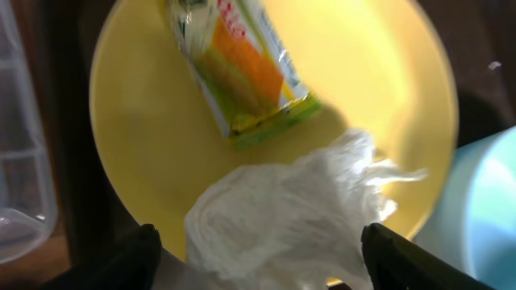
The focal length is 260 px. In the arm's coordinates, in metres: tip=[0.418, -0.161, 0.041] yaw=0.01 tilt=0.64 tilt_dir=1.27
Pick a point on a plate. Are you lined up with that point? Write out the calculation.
Plate: pixel (154, 153)
Spot straight below the gripper: (257, 238)
Error right in the picture ≈ -0.045 m
Error up in the picture ≈ 0.034 m
Picture right, in the arm's axes = (cos(yaw), sin(yaw)) = (cos(0.01), sin(0.01)) = (1.000, 0.010)
Picture up, in the arm's axes = (-sin(yaw), cos(yaw)) = (-0.010, 1.000)
Move = error right × picture right + error up × picture up = -0.045 × (1.000, 0.010) + 0.034 × (-0.010, 1.000) = (-0.045, 0.034) m
New position = tip + move = (0.418, -0.161) + (-0.045, 0.034) = (0.373, -0.127) m
Distance to move = √((-0.045)² + 0.034²) = 0.056 m
Lined up (within 0.02 m)? 0.056 ≥ 0.02, so no
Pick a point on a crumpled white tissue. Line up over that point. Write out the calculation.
Crumpled white tissue: pixel (282, 221)
Spot straight below the gripper: (257, 238)
Error right in the picture ≈ 0.007 m
Error up in the picture ≈ 0.006 m
Picture right, in the arm's axes = (cos(yaw), sin(yaw)) = (cos(0.01), sin(0.01)) = (1.000, 0.010)
Picture up, in the arm's axes = (-sin(yaw), cos(yaw)) = (-0.010, 1.000)
Move = error right × picture right + error up × picture up = 0.007 × (1.000, 0.010) + 0.006 × (-0.010, 1.000) = (0.007, 0.006) m
New position = tip + move = (0.418, -0.161) + (0.007, 0.006) = (0.425, -0.155) m
Distance to move = √(0.007² + 0.006²) = 0.009 m
Lined up already (within 0.02 m)? 0.009 < 0.02, so yes
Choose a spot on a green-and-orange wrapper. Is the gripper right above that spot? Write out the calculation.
Green-and-orange wrapper: pixel (243, 68)
Spot straight below the gripper: (257, 238)
Error right in the picture ≈ -0.004 m
Error up in the picture ≈ 0.075 m
Picture right, in the arm's axes = (cos(yaw), sin(yaw)) = (cos(0.01), sin(0.01)) = (1.000, 0.010)
Picture up, in the arm's axes = (-sin(yaw), cos(yaw)) = (-0.010, 1.000)
Move = error right × picture right + error up × picture up = -0.004 × (1.000, 0.010) + 0.075 × (-0.010, 1.000) = (-0.005, 0.075) m
New position = tip + move = (0.418, -0.161) + (-0.005, 0.075) = (0.413, -0.086) m
Distance to move = √((-0.005)² + 0.075²) = 0.075 m
Lined up (within 0.02 m)? 0.075 ≥ 0.02, so no
